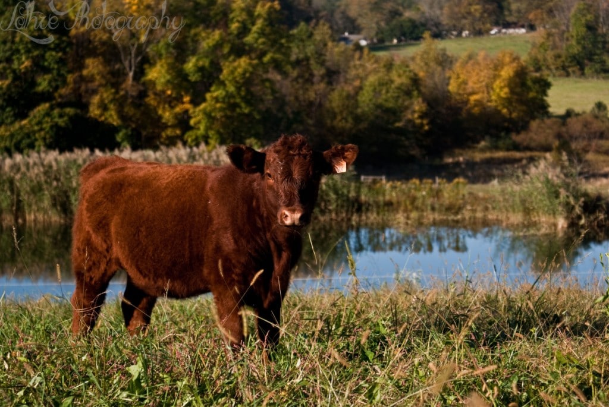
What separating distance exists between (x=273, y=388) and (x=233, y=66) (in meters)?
37.5

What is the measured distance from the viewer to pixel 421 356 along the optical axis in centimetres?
491

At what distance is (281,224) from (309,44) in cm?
5895

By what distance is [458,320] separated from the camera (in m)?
6.35

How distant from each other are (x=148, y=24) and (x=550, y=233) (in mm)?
26733

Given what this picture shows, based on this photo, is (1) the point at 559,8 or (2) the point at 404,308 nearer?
(2) the point at 404,308

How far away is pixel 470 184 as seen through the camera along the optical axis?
35500 mm

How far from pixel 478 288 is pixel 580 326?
4.58 ft

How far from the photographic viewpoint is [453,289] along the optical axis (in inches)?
285

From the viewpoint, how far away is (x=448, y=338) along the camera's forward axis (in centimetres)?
564

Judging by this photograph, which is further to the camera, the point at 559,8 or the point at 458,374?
the point at 559,8

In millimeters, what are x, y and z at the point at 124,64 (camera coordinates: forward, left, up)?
(43969, 9795, 7552)

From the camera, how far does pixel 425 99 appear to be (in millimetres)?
62062

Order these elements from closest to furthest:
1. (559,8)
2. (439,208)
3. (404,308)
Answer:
1. (404,308)
2. (439,208)
3. (559,8)

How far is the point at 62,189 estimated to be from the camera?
76.5 ft

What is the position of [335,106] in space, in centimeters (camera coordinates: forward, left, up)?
(5309, -201, 635)

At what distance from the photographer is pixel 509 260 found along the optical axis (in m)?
16.6

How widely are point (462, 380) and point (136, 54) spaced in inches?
1646

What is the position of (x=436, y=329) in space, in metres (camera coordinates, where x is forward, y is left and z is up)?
(5.66, -0.92, -0.88)

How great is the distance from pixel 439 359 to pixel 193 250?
202cm

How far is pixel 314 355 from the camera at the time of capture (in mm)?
4676

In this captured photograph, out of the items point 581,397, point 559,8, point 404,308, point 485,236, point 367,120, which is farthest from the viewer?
point 559,8

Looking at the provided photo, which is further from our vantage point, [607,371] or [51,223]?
[51,223]
